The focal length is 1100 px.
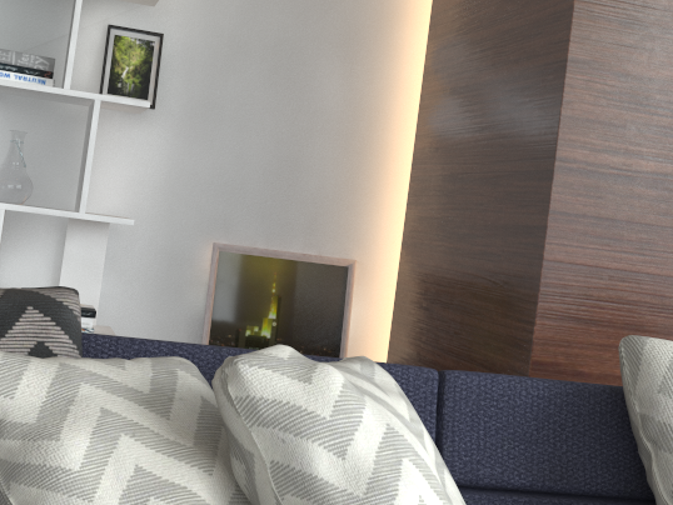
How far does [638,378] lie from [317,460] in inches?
24.6

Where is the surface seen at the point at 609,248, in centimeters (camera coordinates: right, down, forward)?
(68, -1, 279)

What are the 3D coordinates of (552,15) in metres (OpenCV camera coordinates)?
(0.56, -0.61, 2.83)

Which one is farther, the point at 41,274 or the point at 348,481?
the point at 41,274

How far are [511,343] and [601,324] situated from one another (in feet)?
0.76

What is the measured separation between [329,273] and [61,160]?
38.3 inches

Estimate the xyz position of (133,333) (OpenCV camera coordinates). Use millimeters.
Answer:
(-667, 263, 3633)

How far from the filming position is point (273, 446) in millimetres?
1247

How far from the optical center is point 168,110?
11.9ft

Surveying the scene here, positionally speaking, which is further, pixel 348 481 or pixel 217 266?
pixel 217 266

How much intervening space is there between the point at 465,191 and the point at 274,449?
2.10 meters

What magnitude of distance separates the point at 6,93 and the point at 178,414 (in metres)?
2.36

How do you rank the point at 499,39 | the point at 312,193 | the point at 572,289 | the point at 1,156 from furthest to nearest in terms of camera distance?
1. the point at 312,193
2. the point at 1,156
3. the point at 499,39
4. the point at 572,289

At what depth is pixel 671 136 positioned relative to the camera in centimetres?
282

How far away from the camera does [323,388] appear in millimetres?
1300

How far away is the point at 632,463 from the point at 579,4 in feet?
4.55

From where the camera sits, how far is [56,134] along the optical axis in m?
3.53

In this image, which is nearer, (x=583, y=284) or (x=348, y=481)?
(x=348, y=481)

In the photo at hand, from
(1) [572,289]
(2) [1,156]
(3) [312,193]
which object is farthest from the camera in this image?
(3) [312,193]

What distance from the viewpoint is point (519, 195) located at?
2.91 m

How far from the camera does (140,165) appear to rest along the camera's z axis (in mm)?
3608

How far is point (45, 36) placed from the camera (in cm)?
350

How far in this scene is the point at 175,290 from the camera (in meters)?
3.66
